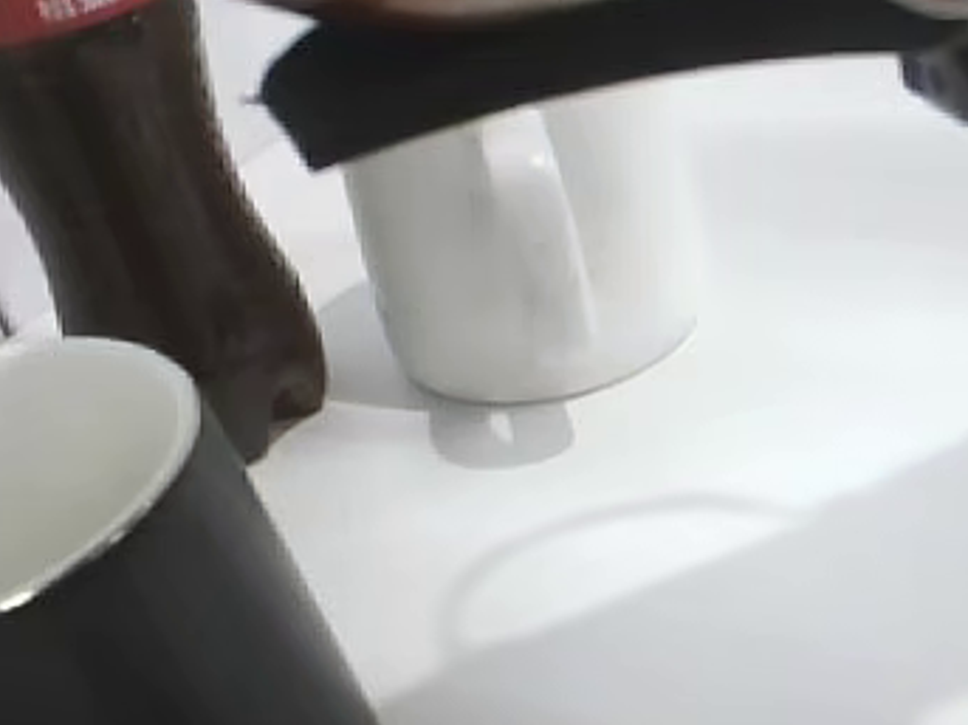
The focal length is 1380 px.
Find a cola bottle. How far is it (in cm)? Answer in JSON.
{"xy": [117, 184], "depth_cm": 31.7}
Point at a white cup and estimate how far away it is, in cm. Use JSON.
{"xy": [526, 244], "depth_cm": 31.5}
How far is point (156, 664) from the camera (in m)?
0.190
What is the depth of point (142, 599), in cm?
18.7
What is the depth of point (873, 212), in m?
0.402
